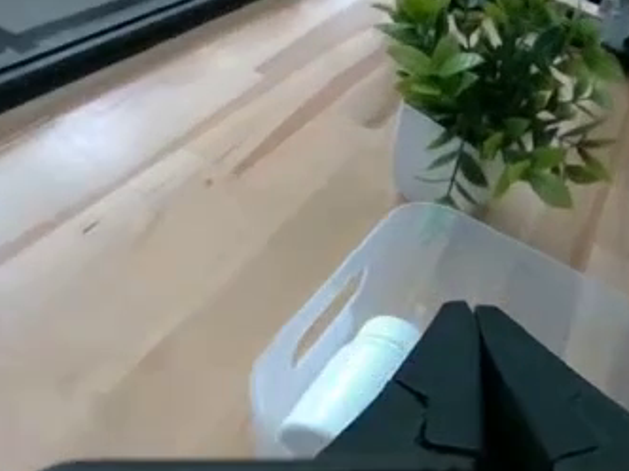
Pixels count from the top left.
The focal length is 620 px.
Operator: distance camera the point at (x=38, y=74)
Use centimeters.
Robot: 42.7 cm.
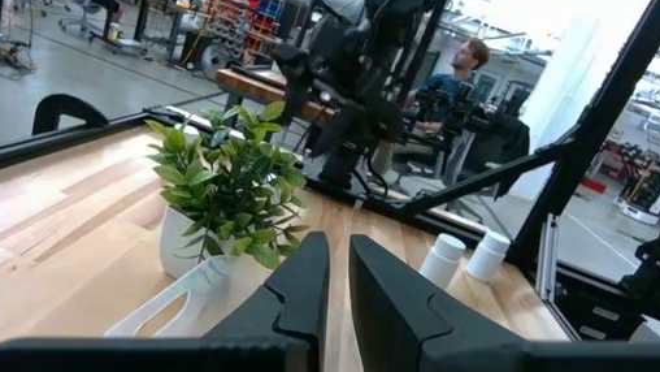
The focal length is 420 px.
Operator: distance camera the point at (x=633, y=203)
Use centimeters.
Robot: 384.9 cm.
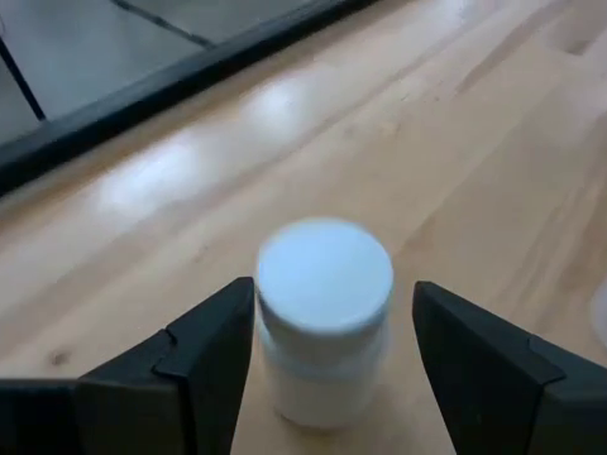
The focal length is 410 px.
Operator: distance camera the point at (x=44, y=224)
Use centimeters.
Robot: 21.7 cm.
